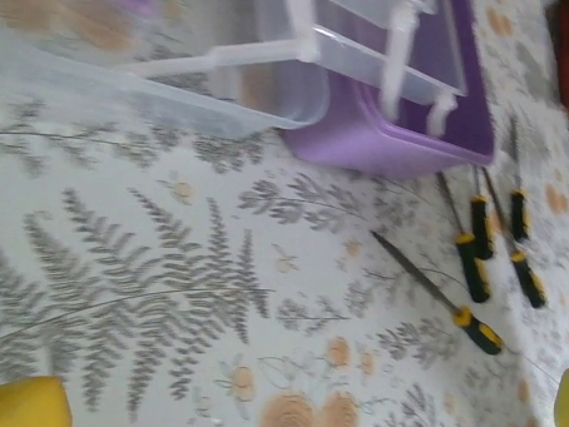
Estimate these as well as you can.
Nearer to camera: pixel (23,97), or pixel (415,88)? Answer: pixel (23,97)
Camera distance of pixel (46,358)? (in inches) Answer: 7.5 inches
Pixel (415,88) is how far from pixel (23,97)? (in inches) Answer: 7.2 inches
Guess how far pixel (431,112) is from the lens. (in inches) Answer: 10.9 inches
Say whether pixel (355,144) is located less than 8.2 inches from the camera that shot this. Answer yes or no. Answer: no
